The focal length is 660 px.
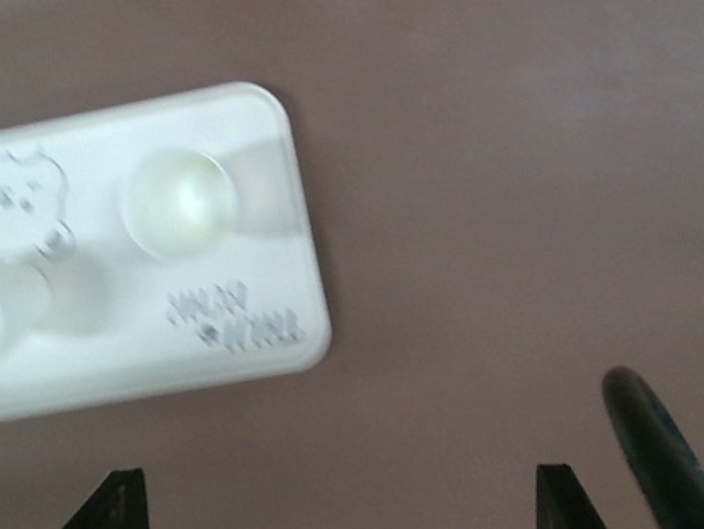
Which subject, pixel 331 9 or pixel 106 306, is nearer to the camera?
pixel 331 9

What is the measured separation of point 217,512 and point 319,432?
0.11 metres

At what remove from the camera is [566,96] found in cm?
47.3

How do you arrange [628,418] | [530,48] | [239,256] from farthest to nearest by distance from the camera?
[239,256] > [530,48] > [628,418]

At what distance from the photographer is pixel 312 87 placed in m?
0.49

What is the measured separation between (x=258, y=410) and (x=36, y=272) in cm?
20.9

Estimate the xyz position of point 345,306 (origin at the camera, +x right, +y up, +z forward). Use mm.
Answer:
(-5, -32, 515)

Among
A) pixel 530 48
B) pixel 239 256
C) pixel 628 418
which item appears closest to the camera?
pixel 628 418

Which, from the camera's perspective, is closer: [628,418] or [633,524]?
[628,418]

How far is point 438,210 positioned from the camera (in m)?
0.50

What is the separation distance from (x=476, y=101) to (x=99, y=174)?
296 millimetres

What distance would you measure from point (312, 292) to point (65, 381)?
0.715 ft

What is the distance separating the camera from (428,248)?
0.50m

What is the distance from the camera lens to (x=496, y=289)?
50.1 cm

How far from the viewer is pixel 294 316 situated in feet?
1.69

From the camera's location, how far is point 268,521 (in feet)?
1.80

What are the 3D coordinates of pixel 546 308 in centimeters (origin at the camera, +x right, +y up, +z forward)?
(14.9, -3.3, 49.9)

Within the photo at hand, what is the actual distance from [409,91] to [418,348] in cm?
19.7

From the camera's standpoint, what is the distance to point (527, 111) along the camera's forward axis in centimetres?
47.8

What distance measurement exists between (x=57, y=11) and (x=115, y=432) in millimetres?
334

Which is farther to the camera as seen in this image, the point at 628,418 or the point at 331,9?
the point at 331,9

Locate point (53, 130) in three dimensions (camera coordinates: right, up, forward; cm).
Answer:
(-23.2, 10.5, 51.8)

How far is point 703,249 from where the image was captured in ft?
1.57
